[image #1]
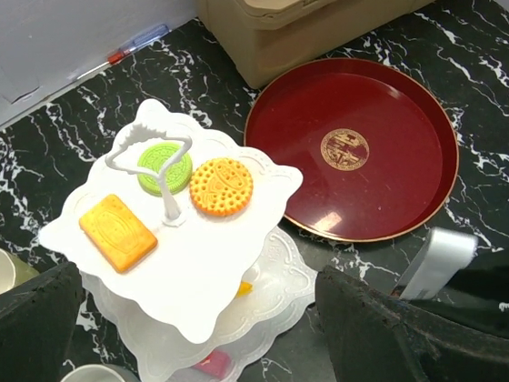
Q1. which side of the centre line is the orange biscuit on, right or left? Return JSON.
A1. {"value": "left"}

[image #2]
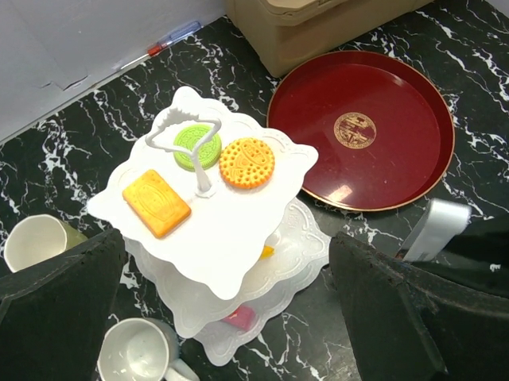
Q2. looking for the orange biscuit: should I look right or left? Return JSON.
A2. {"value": "left"}

